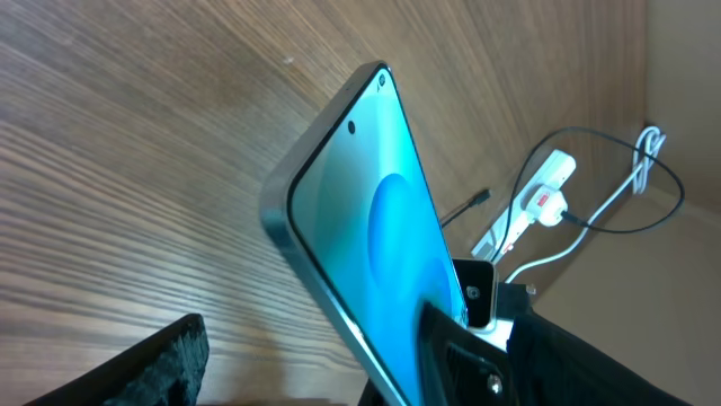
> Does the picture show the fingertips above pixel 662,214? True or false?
False.
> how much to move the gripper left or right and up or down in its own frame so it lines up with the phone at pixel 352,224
Left: 0.001 meters, up: 0.028 meters.
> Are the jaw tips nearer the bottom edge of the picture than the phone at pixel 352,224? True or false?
True.
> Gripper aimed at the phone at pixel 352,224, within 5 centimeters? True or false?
true
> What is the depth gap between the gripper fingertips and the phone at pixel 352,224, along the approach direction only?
Roughly 0.008 meters.
